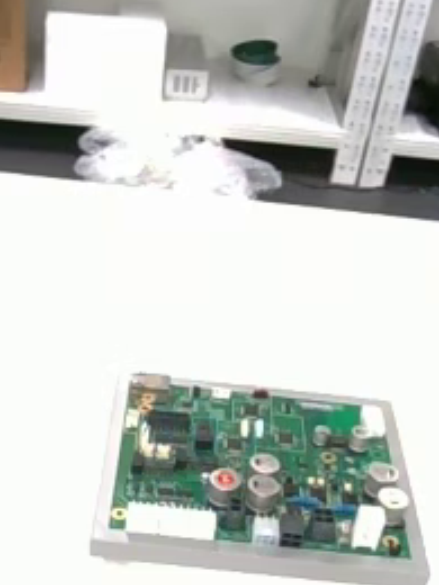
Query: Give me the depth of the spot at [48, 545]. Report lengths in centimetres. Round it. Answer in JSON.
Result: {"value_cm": 67}
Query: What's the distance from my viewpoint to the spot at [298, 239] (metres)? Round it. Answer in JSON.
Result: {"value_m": 1.18}
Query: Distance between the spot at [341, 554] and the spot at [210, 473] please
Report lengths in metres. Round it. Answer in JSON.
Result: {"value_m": 0.10}
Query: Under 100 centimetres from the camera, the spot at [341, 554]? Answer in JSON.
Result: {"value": true}
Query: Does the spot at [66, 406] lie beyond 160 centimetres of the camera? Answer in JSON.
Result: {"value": false}
